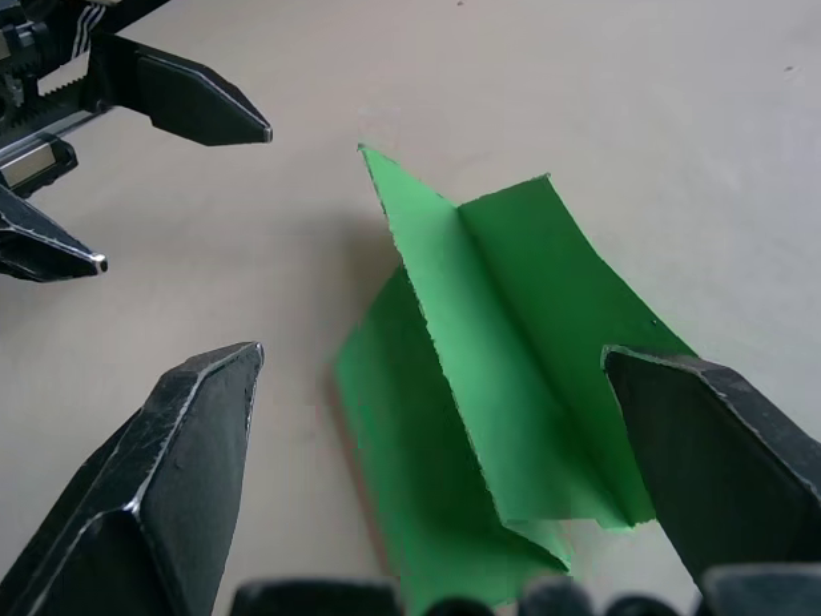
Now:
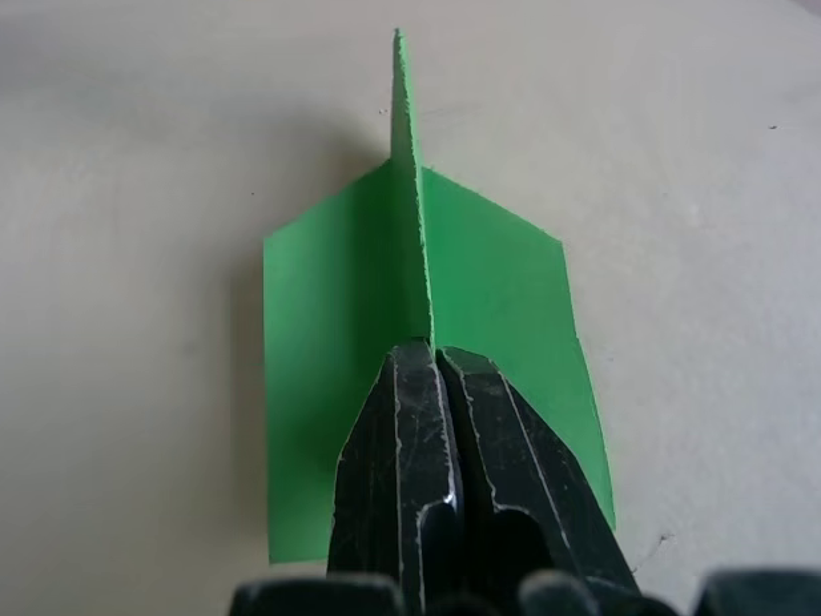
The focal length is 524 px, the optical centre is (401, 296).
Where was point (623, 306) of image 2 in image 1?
[682, 296]
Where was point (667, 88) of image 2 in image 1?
[669, 76]
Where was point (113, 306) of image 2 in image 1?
hidden
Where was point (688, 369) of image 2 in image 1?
[765, 338]
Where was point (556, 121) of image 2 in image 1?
[571, 143]
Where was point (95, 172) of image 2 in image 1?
[196, 313]
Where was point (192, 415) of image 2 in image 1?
[322, 498]
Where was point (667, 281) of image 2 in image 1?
[720, 259]
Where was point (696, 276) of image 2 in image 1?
[748, 245]
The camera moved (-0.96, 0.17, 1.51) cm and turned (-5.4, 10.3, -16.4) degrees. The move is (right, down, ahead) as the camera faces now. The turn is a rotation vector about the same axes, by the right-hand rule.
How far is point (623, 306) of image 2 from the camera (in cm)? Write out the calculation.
Match in image 1: (682, 296)
Lens distortion: small
Corrected for the turn = (682, 296) rotated by (5.4, -10.3, 16.4) degrees = (567, 310)
Parallax in x = 567 − 623 = -56 px
Pixels from centre = 567 − 401 = 166 px
Depth = (focal length × move right − pixels from centre × move ahead) ÷ parallax = (524 × (-0.96) − 166 × 1.51) ÷ (-56) = (-503.04 − 250.66) ÷ (-56) = -753.7 ÷ (-56) = 13.5 cm
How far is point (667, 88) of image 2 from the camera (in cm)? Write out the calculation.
Match in image 1: (669, 76)
Lens distortion: small
Corrected for the turn = (669, 76) rotated by (5.4, -10.3, 16.4) degrees = (621, 106)
Parallax in x = 621 − 667 = -46 px
Pixels from centre = 621 − 401 = 220 px
Depth = (focal length × move right − pixels from centre × move ahead) ÷ parallax = (524 × (-0.96) − 220 × 1.51) ÷ (-46) = (-503.04 − 332.2) ÷ (-46) = -835.24 ÷ (-46) = 18.2 cm
